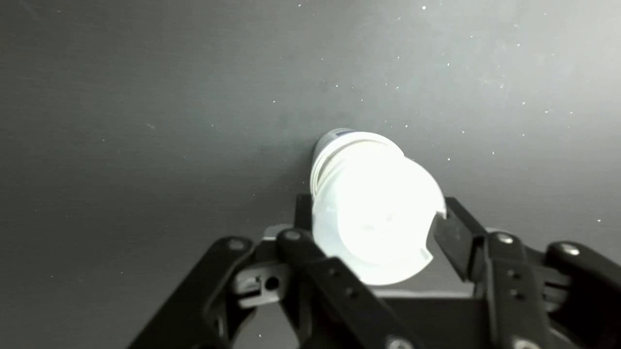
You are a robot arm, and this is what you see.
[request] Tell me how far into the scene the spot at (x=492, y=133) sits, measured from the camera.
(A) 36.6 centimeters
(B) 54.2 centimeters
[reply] (A) 36.6 centimeters
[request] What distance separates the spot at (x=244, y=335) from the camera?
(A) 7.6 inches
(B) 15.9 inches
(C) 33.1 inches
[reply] (B) 15.9 inches
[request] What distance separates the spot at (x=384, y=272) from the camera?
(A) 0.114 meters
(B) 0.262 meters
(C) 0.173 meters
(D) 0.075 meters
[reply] (C) 0.173 meters
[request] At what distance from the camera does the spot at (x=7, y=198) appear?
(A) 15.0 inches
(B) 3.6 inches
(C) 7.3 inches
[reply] (A) 15.0 inches
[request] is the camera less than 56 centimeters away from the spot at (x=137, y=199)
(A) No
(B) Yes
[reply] (B) Yes
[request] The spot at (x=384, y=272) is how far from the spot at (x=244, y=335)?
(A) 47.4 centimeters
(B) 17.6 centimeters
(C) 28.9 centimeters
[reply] (C) 28.9 centimeters
